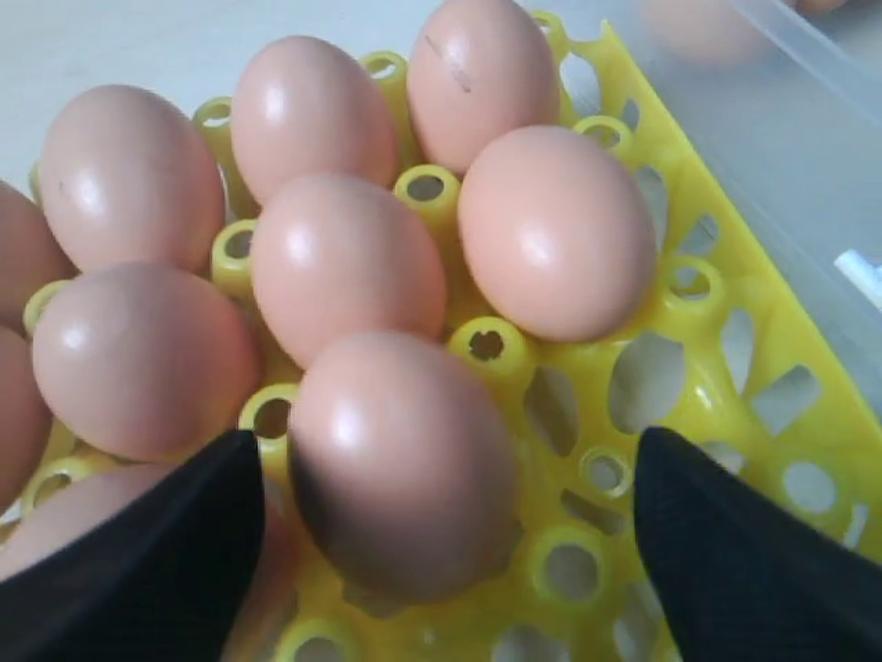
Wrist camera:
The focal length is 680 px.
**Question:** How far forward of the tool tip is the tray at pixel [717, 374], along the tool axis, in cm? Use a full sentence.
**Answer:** Along the gripper's pointing direction, the tray at pixel [717, 374] lies ahead of the fingertips by 3.5 cm.

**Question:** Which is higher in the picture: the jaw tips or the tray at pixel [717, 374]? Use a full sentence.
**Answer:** In the picture, the tray at pixel [717, 374] appears higher than the jaw tips.

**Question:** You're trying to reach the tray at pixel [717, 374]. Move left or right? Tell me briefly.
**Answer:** The tray at pixel [717, 374] lies to the gripper's right.

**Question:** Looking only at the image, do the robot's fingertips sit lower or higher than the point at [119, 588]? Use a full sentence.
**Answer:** In the image, the robot's fingertips appear higher than the point at [119, 588].

